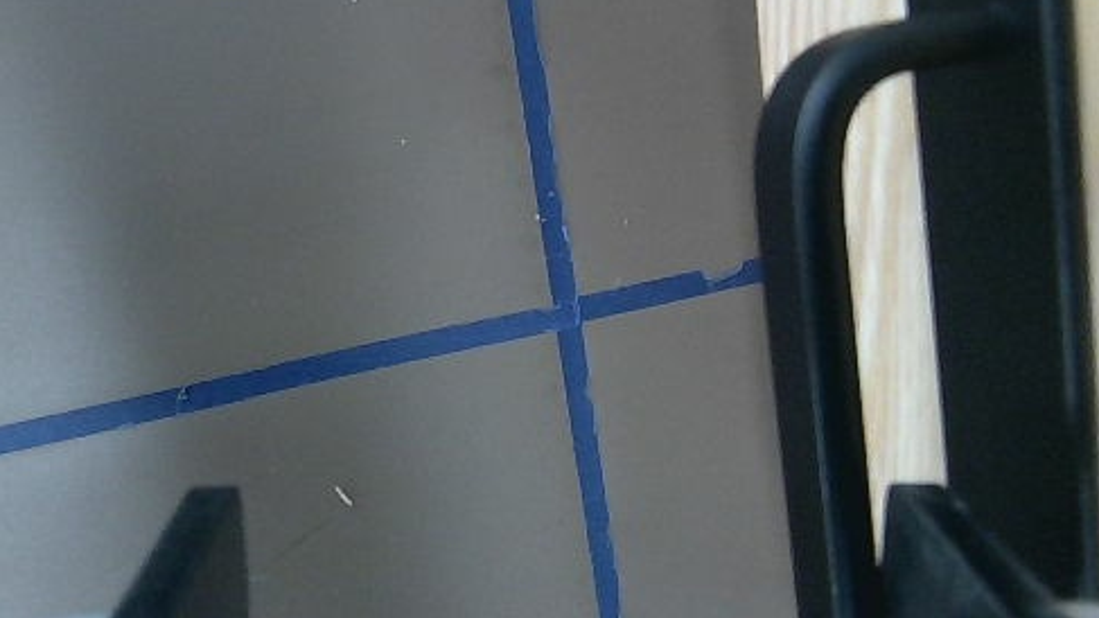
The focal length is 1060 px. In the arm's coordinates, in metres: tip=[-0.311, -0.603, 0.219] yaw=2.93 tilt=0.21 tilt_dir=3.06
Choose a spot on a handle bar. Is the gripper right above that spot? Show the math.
Handle bar: pixel (806, 395)
Spot straight below the gripper: (400, 260)
Error right in the picture ~ 0.029 m
Error up in the picture ~ 0.023 m (measured in the arm's xy plane; from this camera angle, the point appears below the landing spot)
Picture right, in the arm's axes = (cos(yaw), sin(yaw)) = (cos(2.93), sin(2.93)) = (-0.978, 0.210)
Picture up, in the arm's axes = (-sin(yaw), cos(yaw)) = (-0.210, -0.978)
Move = error right * picture right + error up * picture up = 0.029 * (-0.978, 0.210) + 0.023 * (-0.210, -0.978) = (-0.033, -0.016) m
Target = tip + move = (-0.311, -0.603) + (-0.033, -0.016) = (-0.344, -0.619) m
Distance to move = sqrt((-0.033)**2 + (-0.016)**2) = 0.037 m
Lined up (within 0.02 m)? 0.037 >= 0.02, so no
